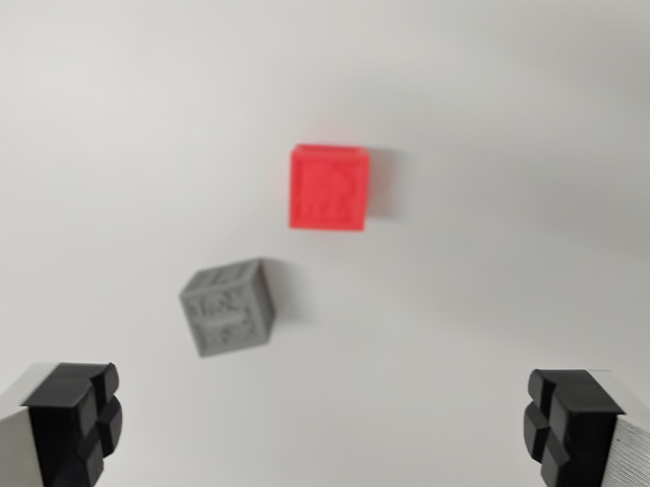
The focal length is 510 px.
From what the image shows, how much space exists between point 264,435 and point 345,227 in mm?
228

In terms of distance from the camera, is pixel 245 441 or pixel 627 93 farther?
pixel 245 441

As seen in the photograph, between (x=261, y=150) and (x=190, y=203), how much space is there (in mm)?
72

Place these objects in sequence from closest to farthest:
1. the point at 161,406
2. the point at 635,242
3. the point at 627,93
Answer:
the point at 627,93 → the point at 635,242 → the point at 161,406

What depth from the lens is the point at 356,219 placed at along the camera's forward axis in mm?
364

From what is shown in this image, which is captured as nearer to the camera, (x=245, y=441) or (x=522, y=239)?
(x=522, y=239)

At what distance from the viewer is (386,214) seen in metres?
0.414

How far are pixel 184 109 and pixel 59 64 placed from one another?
9.6 centimetres

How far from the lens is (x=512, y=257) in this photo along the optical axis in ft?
1.387

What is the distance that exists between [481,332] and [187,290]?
0.246 metres

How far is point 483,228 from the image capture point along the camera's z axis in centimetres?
41.6

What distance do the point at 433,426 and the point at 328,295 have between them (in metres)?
0.158

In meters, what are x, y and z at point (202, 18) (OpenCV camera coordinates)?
(-0.094, -0.164, 0.375)

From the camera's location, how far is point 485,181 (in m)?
0.406

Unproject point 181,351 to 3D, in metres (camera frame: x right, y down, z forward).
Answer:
(-0.132, 0.093, 0.450)

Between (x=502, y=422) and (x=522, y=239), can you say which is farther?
(x=502, y=422)

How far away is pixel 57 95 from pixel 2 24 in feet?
0.200

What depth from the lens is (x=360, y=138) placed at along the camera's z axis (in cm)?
39.7

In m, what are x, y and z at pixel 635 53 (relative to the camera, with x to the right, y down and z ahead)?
(0.221, -0.141, 0.379)

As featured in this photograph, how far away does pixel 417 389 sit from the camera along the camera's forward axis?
1.501ft

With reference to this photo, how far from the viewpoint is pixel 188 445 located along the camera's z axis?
1.563 feet

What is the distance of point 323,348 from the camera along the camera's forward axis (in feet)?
1.468

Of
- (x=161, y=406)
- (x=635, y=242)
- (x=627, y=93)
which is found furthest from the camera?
(x=161, y=406)
